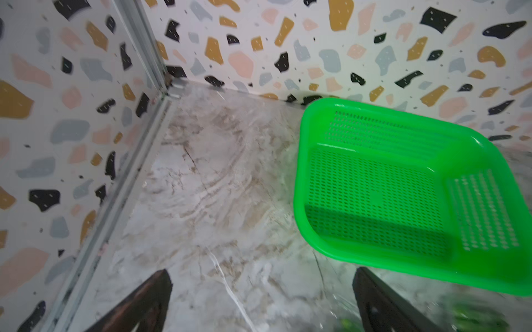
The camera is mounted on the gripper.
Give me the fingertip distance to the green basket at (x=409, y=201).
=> approx 420 millimeters
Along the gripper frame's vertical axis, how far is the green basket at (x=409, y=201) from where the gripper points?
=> down: 138 millimeters
